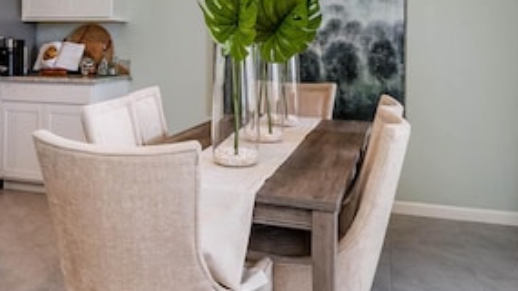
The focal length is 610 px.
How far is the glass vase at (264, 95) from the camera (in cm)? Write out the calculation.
Opposite edges: (274, 62), (264, 142)
Real size ≈ 33.7 cm
Apparent size = √((274 - 264)² + (142 - 62)²) = 81 px
Depth = focal length · real size / apparent size = 610 · 33.7 / 81 = 253.8 cm
